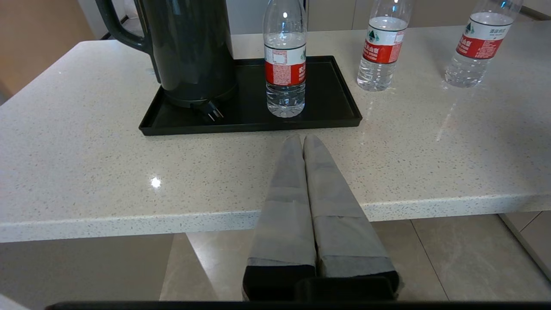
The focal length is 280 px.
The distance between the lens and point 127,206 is 34.6 cm.
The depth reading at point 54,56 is 205.4 cm.
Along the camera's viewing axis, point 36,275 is 53.7 cm out.
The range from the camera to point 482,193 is 34.6 cm.
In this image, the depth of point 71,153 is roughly 42.2 cm.
